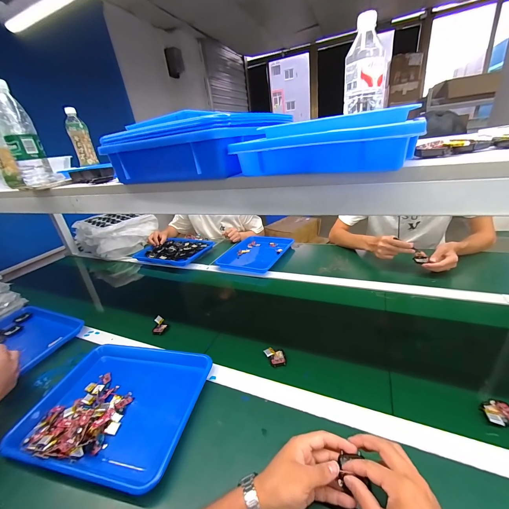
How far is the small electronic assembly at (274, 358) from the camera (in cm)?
56.7
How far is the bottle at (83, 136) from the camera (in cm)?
86.8
